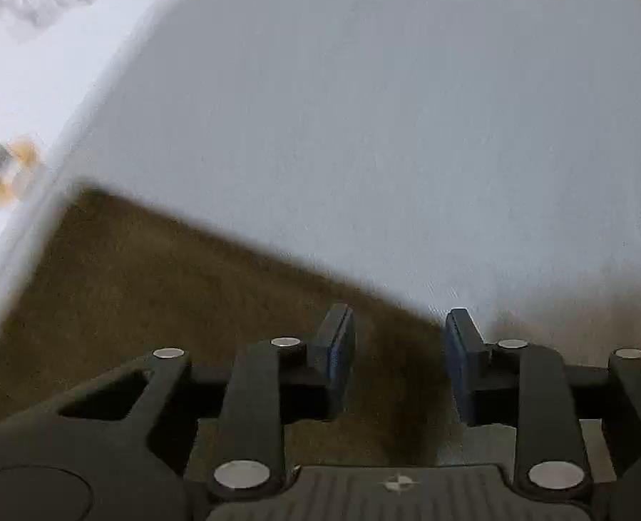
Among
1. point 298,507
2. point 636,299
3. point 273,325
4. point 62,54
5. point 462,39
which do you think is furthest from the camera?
point 62,54

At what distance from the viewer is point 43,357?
0.266 meters

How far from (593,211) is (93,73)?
14.15 inches

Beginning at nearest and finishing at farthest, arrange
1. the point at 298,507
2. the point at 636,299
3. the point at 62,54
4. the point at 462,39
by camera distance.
the point at 298,507, the point at 636,299, the point at 462,39, the point at 62,54

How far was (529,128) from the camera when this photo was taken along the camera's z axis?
0.247 meters

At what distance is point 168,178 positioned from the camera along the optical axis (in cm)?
29.7

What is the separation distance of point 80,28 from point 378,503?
18.89 inches

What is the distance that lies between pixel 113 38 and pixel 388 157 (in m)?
0.270

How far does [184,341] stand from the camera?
247 millimetres

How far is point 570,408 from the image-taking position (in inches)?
2.81

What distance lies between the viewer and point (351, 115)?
0.921 ft

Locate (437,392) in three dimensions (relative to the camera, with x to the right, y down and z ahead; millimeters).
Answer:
(45, 53, 206)

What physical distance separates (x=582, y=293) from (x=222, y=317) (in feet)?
0.528

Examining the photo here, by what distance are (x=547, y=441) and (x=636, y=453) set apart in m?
0.015

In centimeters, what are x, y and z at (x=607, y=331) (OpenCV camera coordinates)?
(11.5, 3.2, 19.5)

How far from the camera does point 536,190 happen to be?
232 mm

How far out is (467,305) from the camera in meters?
0.218

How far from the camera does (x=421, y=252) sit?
23.5cm

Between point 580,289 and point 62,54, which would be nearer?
point 580,289

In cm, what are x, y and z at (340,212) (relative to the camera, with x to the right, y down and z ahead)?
(0.9, -2.3, 25.5)

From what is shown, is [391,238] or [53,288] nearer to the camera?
[391,238]

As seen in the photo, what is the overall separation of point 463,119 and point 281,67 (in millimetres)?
120

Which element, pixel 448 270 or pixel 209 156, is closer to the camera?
pixel 448 270
